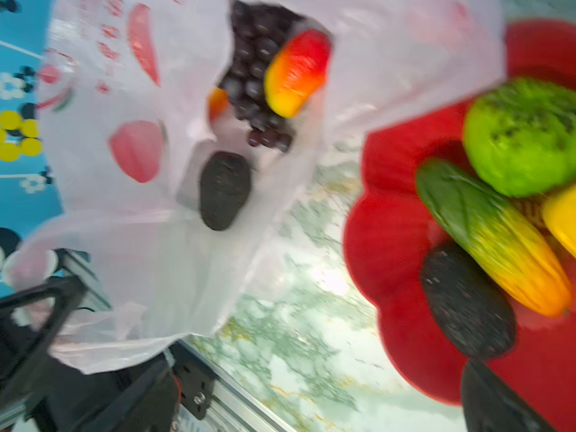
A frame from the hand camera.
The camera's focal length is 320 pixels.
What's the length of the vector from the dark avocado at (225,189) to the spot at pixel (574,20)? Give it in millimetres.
Roughly 315 mm.

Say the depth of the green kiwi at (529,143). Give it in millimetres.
Roughly 163 mm.

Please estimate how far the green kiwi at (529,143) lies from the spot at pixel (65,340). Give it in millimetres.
Roughly 324 mm.

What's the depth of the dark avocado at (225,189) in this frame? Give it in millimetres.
Roughly 340 mm.

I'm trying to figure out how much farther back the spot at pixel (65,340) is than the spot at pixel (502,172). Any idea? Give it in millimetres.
Roughly 59 mm.

